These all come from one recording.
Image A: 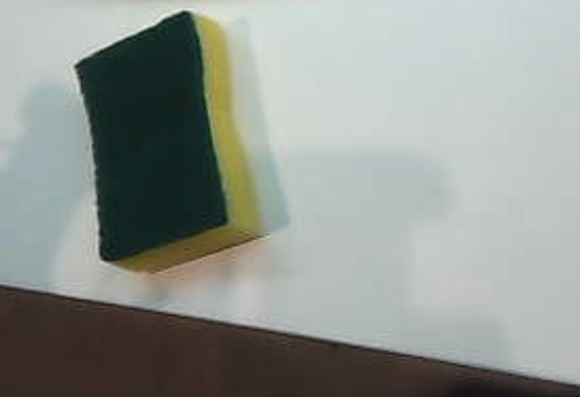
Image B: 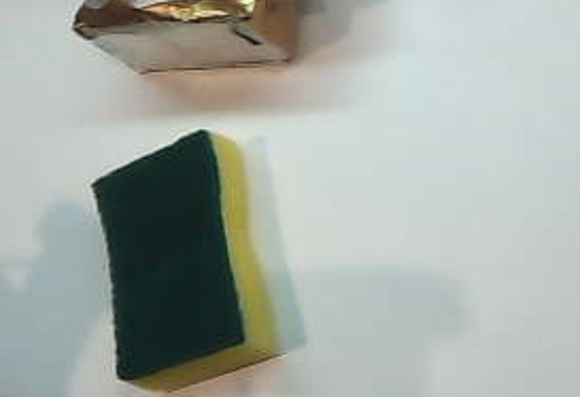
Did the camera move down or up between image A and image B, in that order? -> up
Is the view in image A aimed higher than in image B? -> no
